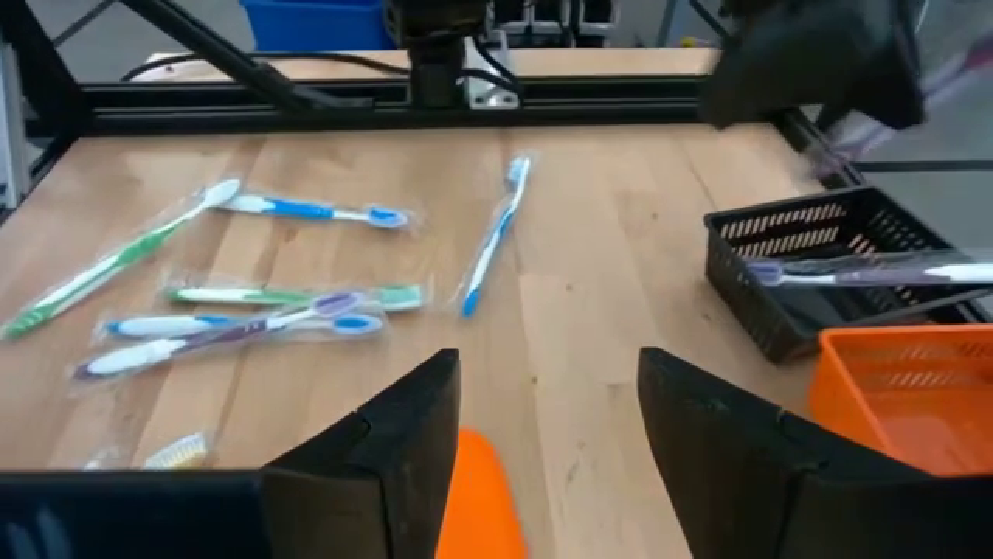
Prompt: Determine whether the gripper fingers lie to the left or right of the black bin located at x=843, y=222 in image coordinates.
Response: Left.

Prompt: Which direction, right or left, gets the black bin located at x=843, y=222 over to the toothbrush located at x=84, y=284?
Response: Left.

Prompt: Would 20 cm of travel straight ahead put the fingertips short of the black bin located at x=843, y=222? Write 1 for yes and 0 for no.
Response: 1

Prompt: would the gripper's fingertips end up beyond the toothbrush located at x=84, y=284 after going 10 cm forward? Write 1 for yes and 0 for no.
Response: 0

